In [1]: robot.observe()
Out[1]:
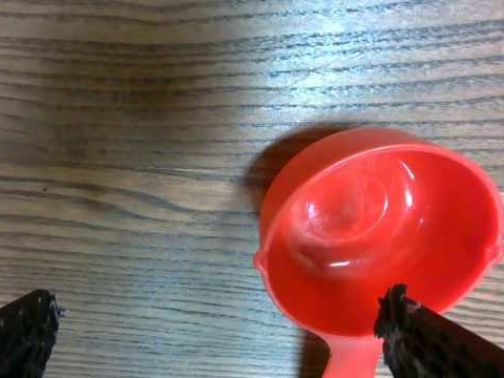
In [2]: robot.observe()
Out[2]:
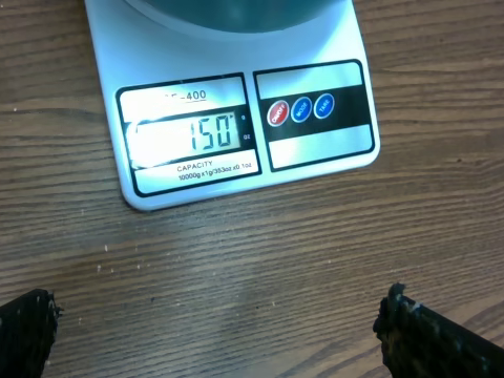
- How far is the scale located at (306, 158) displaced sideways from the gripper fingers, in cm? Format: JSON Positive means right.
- {"right_cm": 4.7}
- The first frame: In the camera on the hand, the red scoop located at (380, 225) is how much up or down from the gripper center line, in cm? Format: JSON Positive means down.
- {"down_cm": -1.0}
